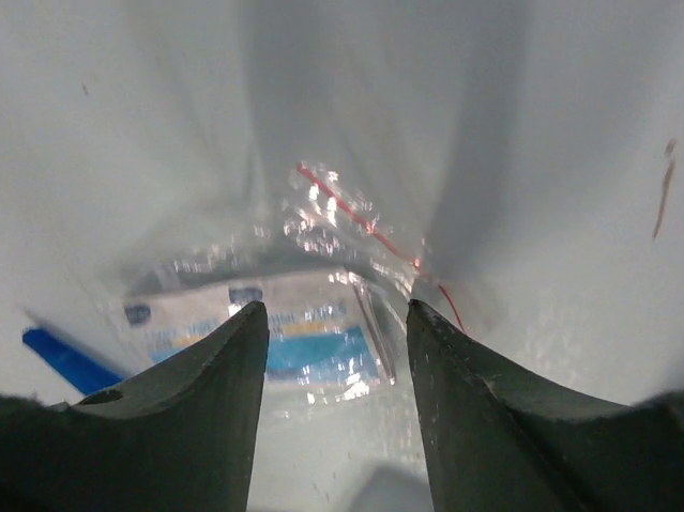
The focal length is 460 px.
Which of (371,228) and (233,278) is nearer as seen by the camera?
(371,228)

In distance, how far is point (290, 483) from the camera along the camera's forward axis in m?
0.23

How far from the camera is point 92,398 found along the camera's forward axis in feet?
0.24

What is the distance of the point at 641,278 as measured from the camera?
12.7 cm

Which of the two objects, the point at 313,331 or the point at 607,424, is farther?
the point at 313,331

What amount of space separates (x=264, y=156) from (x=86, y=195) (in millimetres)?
74

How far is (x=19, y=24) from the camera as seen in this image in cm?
13.7

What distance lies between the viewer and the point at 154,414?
6.0 centimetres

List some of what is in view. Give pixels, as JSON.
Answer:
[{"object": "clear bag", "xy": [309, 320]}]

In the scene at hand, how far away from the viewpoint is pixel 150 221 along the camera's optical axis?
0.16 meters

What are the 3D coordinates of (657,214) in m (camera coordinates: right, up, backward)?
(0.081, 0.011, -0.118)

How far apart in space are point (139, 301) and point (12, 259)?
0.06 meters

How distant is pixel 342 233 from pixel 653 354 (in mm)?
101

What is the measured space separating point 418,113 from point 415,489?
0.16m

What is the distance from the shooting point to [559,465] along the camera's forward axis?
5.2 cm

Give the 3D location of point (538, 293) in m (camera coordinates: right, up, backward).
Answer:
(0.059, -0.011, -0.138)

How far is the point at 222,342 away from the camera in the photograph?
0.345 ft
